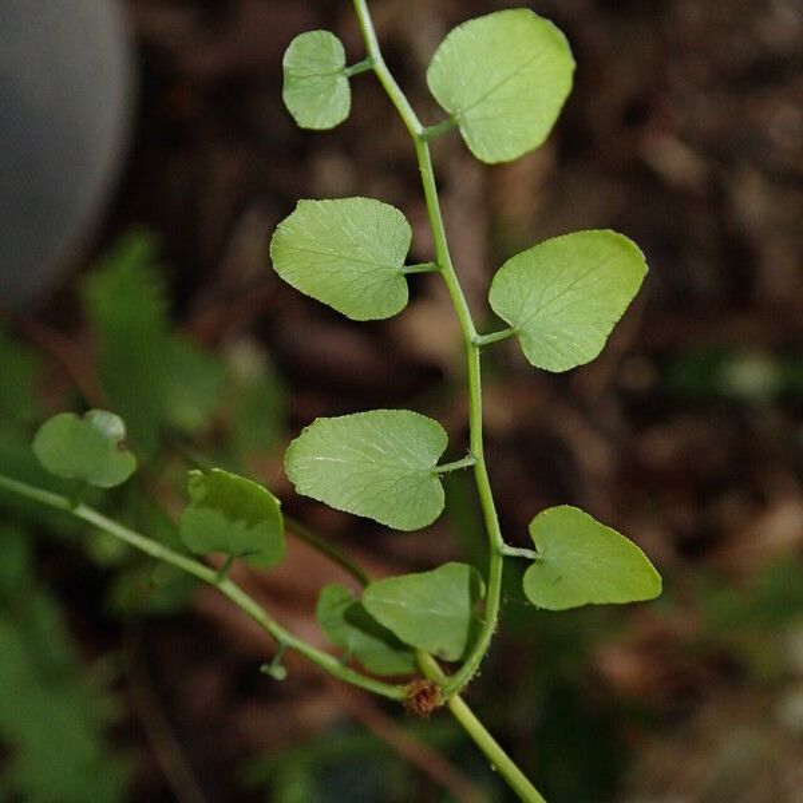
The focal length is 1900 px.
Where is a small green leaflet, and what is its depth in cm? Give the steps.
Position in the image: (372, 466)
Edges: (287, 451), (439, 479)
Size in pixels = sqrt((439 - 287)^2 + (479 - 451)^2) = 155 px
Actual size: about 1.7 cm
Distance = focal length * actual size / size in pixels = 1900 * 1.7 / 155 = 20.8 cm
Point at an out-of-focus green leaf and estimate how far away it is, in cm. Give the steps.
Position in the image: (133, 337)
Edges: (122, 241), (143, 458)
Size in pixels = sqrt((143 - 122)^2 + (458 - 241)^2) = 218 px
Actual size: about 4.3 cm
Distance = focal length * actual size / size in pixels = 1900 * 4.3 / 218 = 37.5 cm
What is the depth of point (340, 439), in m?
0.20
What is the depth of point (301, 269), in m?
0.20
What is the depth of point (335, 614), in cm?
23.2
